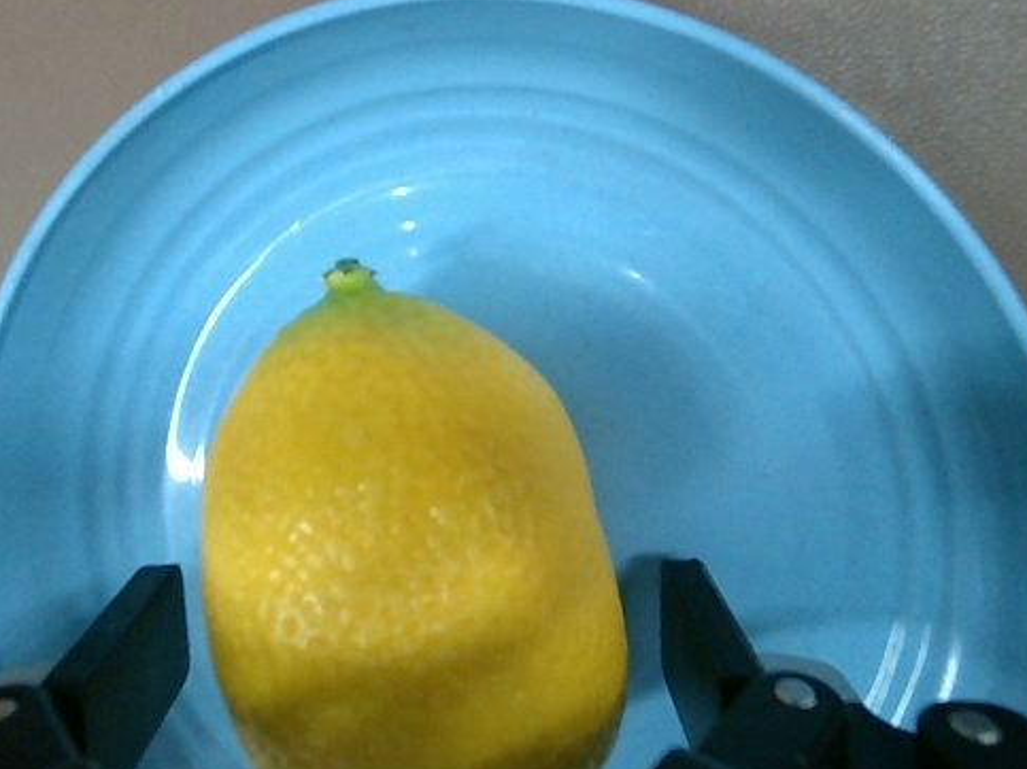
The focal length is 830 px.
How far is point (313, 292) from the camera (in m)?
0.159
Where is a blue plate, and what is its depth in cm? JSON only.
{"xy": [802, 372], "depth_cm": 14.0}
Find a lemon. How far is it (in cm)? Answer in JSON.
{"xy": [415, 600], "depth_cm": 10.0}
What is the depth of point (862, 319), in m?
0.135
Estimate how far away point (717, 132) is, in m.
0.135
